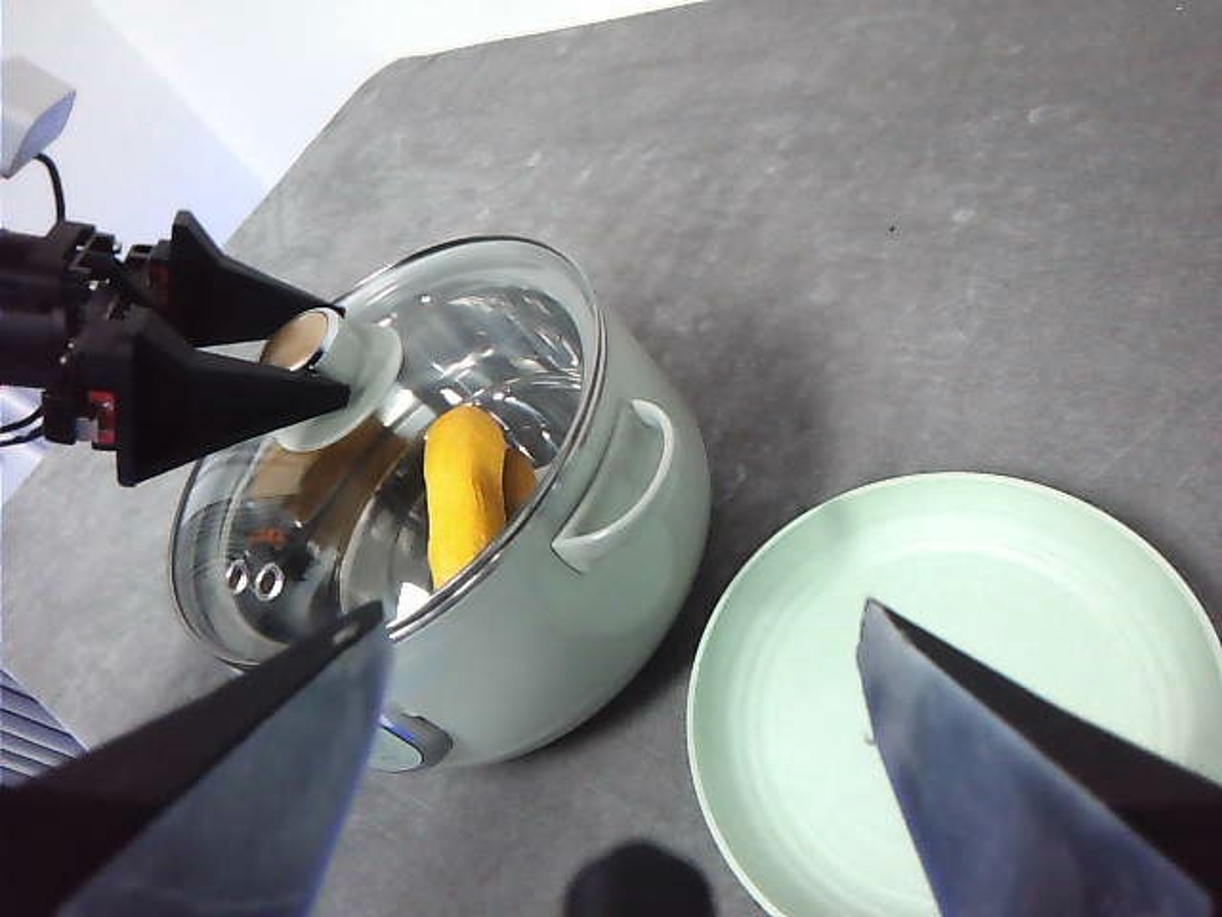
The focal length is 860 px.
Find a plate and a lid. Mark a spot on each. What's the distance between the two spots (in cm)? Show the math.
Plate: at (1012, 568), depth ≈ 36.3 cm
Lid: at (302, 524), depth ≈ 48.4 cm
Difference across the image ≈ 34.4 cm
Depth difference = 48.4 − 36.3 = 12.1 cm
Total distance = √(difference across the image² + depth difference²) = √(34.4² + 12.1²) = 36.5 cm
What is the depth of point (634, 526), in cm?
32.5
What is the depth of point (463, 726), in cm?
37.4
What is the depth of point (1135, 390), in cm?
38.9
